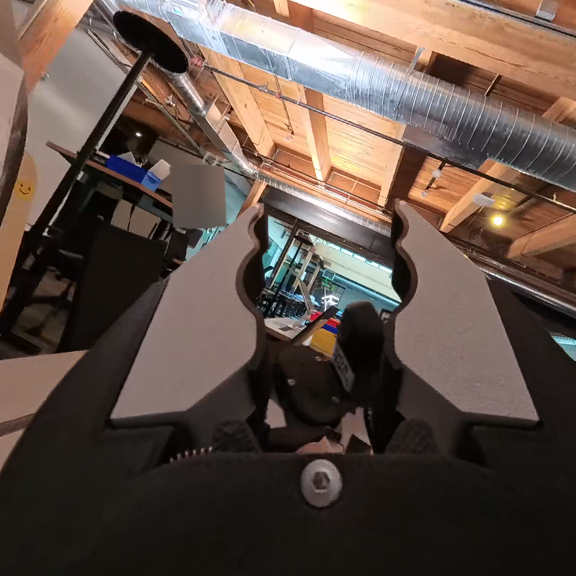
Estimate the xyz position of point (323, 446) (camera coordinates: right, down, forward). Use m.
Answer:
(0.035, 0.133, 0.329)

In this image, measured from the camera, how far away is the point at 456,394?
0.214ft

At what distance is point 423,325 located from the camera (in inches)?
3.07

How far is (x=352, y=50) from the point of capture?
92.54 inches

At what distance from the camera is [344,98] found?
2.65 meters

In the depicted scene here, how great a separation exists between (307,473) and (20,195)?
527 mm

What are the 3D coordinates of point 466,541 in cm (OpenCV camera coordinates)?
(2.3, 3.1, 4.7)

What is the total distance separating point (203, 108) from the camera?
4.74 metres

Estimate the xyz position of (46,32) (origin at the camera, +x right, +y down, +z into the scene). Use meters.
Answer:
(-1.634, -1.783, 2.442)

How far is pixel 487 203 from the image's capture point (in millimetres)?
4005

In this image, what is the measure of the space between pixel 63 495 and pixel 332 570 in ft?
0.14

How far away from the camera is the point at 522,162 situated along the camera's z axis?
7.526 ft

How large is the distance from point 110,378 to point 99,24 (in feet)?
14.41

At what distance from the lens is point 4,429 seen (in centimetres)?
55.0

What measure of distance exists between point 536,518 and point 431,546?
15 millimetres

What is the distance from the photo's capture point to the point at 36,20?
2.39 m
